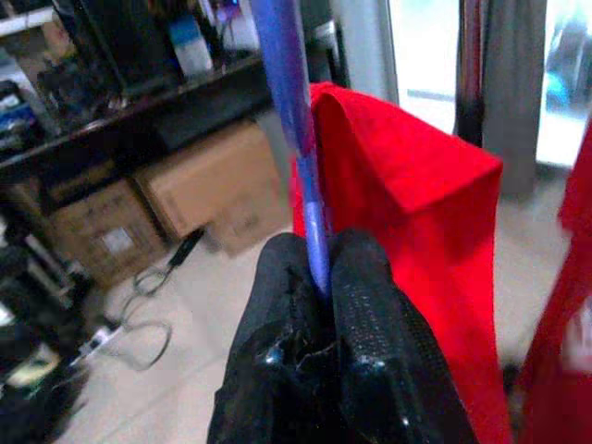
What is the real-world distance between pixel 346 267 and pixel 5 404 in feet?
4.135

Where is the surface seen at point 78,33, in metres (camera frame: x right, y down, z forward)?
(-0.615, -0.514, 1.032)

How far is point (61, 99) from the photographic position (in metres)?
1.084

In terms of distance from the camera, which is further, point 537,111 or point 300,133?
point 537,111

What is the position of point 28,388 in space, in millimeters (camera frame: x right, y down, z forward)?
(-743, 466, 1018)

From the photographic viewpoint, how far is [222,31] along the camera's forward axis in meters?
1.323

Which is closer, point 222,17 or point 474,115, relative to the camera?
point 474,115

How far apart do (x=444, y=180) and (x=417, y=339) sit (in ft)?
0.378

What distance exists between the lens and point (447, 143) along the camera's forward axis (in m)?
0.161

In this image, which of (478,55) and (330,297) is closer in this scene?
(330,297)

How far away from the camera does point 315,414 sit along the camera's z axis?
0.200ft

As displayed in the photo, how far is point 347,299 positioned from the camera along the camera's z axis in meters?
0.066

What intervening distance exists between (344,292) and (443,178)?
112mm

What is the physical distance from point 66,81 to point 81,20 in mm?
186

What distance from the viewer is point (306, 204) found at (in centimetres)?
8.2

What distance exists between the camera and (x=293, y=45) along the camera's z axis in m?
0.067

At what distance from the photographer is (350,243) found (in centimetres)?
8.3

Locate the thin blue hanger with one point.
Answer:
(289, 111)
